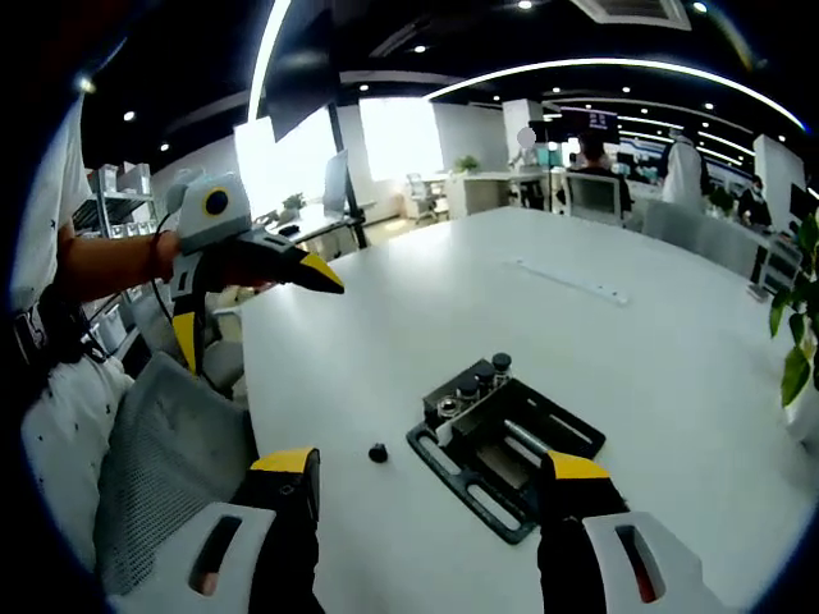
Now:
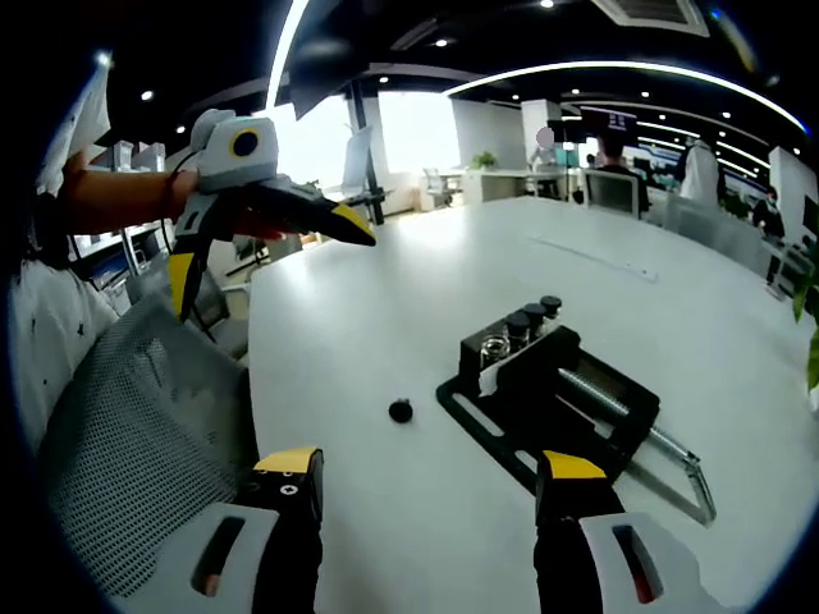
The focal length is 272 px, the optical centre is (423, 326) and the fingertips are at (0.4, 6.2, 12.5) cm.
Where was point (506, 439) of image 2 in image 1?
[463, 476]
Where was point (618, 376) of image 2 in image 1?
[566, 417]
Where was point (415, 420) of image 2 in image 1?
[390, 461]
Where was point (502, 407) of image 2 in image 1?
[459, 451]
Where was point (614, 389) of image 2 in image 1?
[559, 432]
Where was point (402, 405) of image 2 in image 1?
[378, 451]
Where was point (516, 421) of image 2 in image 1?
[472, 461]
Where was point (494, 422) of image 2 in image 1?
[454, 462]
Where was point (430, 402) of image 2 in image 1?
[402, 445]
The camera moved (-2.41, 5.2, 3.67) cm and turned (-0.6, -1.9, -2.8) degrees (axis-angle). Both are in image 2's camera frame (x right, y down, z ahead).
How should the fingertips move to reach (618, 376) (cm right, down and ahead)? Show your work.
Match in image 1: (566, 417)
Lens distortion: too large to triangulate
Depth by eye ~ 19.7 cm
Right of the camera ~ 17.6 cm
Down from the camera ~ 4.5 cm
Offset = (right, down, depth) - fingertips = (17.6, 4.5, 19.7) - (0.4, 6.2, 12.5) = (17.2, -1.7, 7.2) cm
Between the fingers? no
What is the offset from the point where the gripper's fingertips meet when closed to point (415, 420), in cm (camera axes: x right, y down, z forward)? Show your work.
Match in image 1: (390, 461)
Lens distortion: too large to triangulate
Depth by eye ~ 20.5 cm
Right of the camera ~ -0.7 cm
Down from the camera ~ 7.3 cm
Offset = (right, down, depth) - fingertips = (-0.7, 7.3, 20.5) - (0.4, 6.2, 12.5) = (-1.1, 1.1, 8.0) cm
Between the fingers? no
